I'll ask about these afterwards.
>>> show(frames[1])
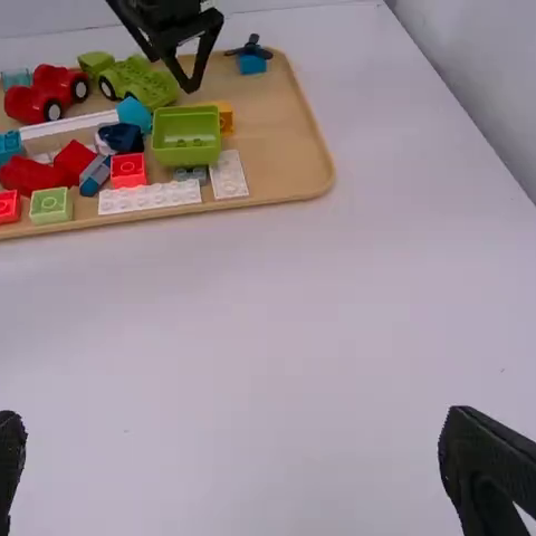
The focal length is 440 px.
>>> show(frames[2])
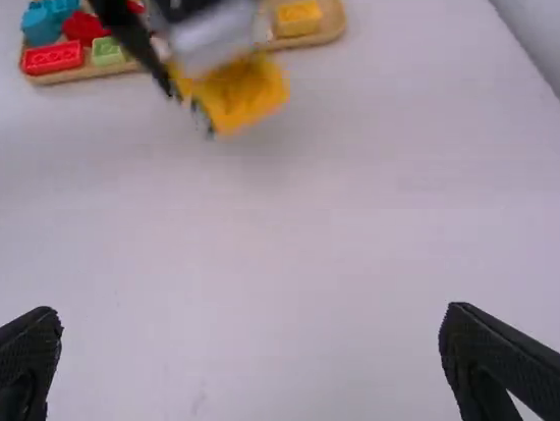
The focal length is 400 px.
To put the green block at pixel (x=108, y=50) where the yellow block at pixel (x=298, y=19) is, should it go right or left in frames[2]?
right

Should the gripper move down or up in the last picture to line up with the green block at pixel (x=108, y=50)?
up

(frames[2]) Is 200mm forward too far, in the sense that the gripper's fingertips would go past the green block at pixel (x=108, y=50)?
no

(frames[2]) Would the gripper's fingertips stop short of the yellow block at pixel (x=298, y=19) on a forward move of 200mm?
yes

